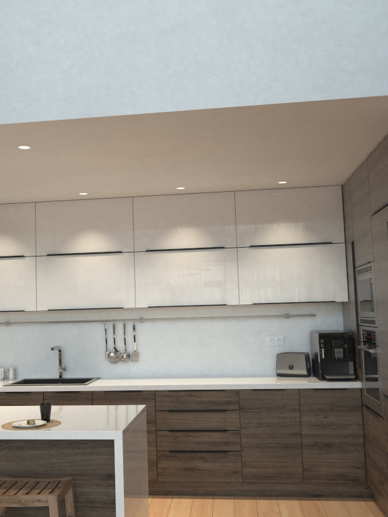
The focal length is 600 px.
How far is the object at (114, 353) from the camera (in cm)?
527.9
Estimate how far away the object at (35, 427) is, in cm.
309.5
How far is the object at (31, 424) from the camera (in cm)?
305.3
